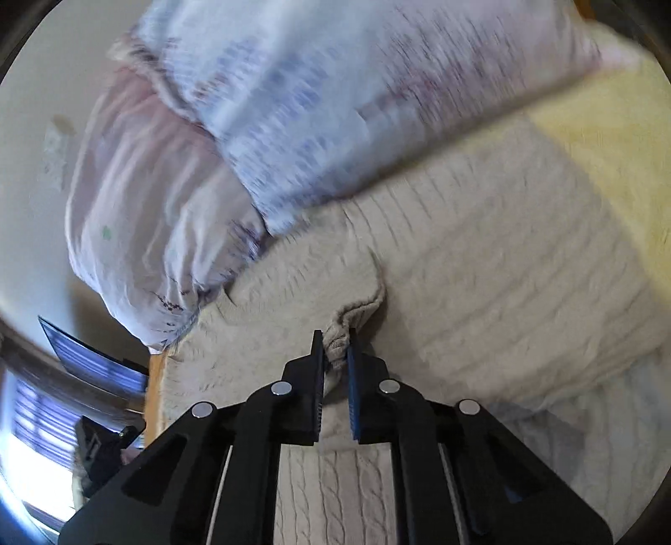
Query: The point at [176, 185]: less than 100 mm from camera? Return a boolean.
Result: false
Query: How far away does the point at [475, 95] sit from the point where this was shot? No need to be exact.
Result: 131 mm
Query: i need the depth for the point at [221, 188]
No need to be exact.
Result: 260 mm
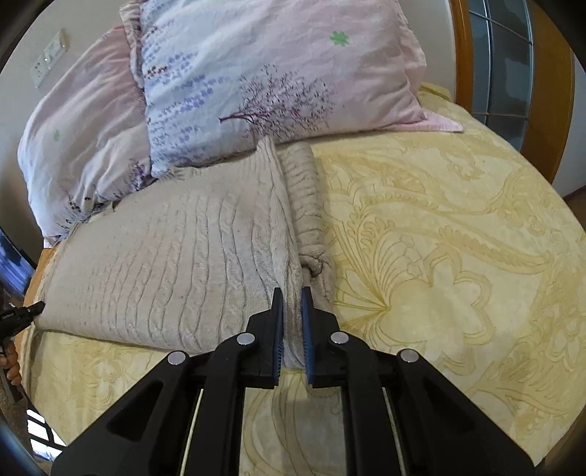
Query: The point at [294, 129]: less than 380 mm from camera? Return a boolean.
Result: true
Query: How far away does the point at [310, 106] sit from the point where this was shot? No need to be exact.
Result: 227 mm
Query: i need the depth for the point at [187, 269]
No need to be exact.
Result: 155 mm
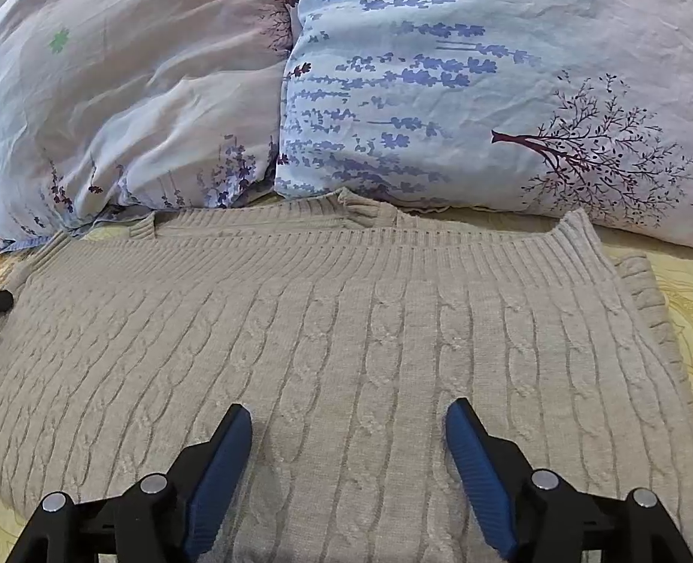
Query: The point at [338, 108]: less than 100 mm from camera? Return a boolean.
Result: false
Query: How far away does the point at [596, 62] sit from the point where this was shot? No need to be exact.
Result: 150 mm
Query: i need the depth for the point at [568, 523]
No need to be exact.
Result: 53 mm
